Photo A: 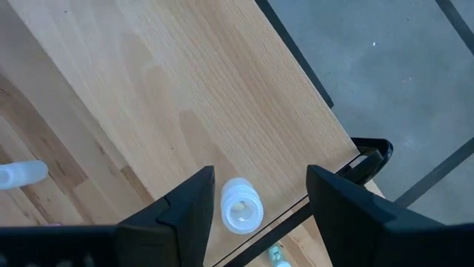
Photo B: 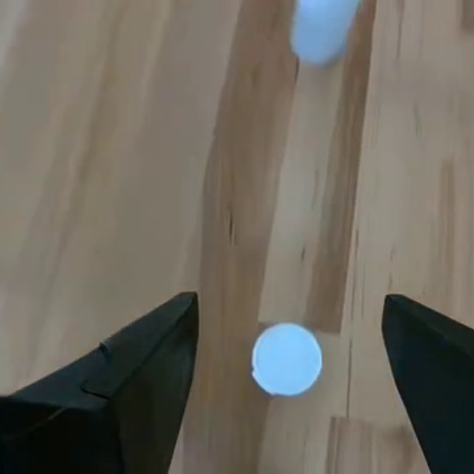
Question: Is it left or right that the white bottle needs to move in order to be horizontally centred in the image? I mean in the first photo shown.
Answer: right

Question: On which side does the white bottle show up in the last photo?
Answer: right

